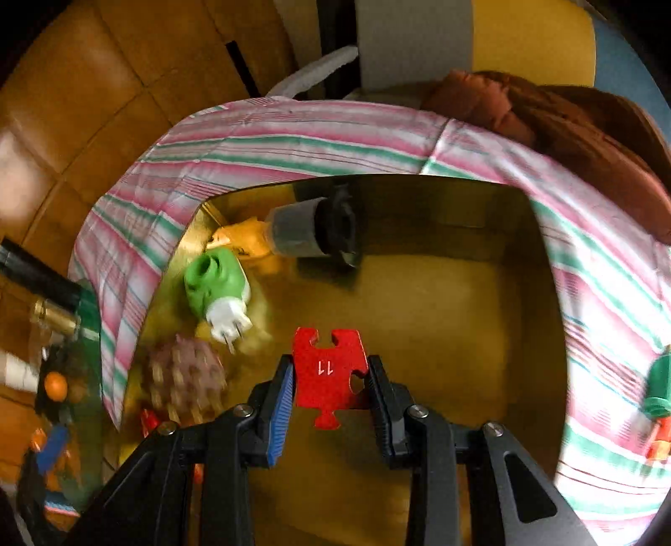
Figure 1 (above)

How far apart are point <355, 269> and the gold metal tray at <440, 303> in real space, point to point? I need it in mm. 69 millimetres
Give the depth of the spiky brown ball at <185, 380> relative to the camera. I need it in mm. 136 millimetres
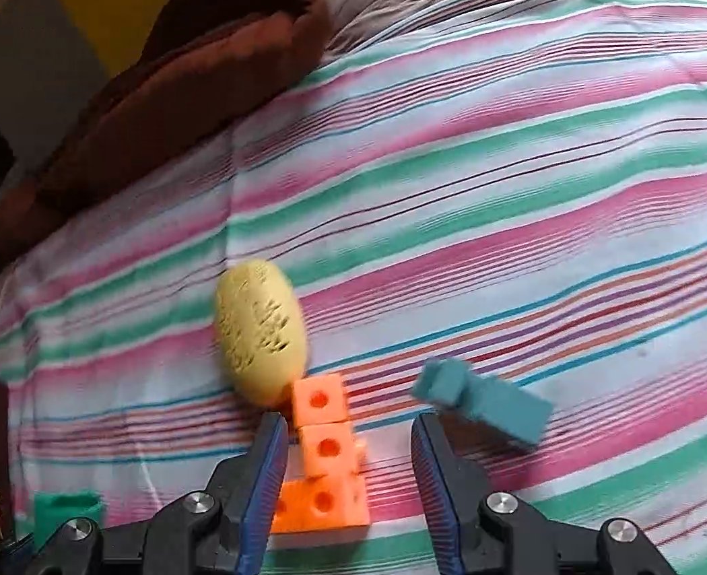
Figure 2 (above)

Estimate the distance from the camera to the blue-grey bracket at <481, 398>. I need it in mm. 124 millimetres
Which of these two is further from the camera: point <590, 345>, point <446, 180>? point <446, 180>
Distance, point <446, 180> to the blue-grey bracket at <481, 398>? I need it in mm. 126 millimetres
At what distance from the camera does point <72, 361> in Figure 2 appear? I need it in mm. 245 millimetres
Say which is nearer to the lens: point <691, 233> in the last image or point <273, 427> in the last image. point <273, 427> in the last image
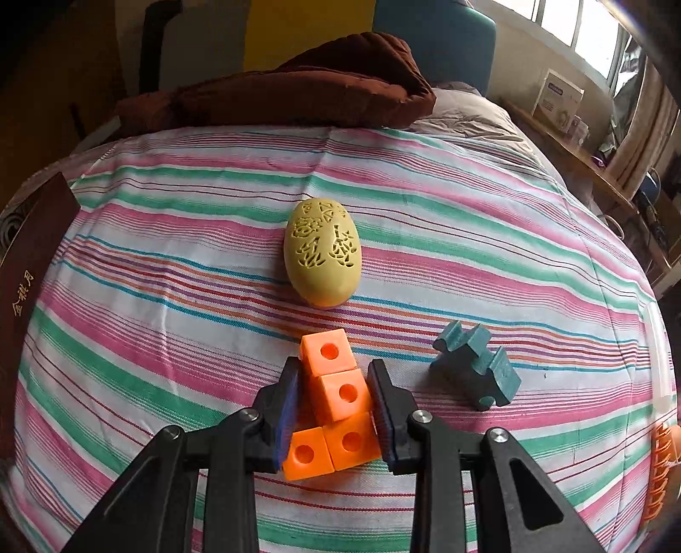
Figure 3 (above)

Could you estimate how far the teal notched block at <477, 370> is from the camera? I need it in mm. 105 millimetres
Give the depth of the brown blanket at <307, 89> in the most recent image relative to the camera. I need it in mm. 217 millimetres
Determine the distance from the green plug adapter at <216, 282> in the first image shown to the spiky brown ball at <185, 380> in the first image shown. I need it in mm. 75 millimetres
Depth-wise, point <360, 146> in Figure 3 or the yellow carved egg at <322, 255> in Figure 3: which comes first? the yellow carved egg at <322, 255> in Figure 3
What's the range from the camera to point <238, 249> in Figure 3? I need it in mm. 157 millimetres
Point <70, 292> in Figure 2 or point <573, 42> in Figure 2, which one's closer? point <573, 42> in Figure 2
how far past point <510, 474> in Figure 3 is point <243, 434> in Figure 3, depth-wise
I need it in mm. 21 millimetres
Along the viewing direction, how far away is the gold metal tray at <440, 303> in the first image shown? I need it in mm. 170 millimetres
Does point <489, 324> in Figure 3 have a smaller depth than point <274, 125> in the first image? yes
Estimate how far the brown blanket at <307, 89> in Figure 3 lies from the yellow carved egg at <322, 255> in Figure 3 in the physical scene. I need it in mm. 224 millimetres
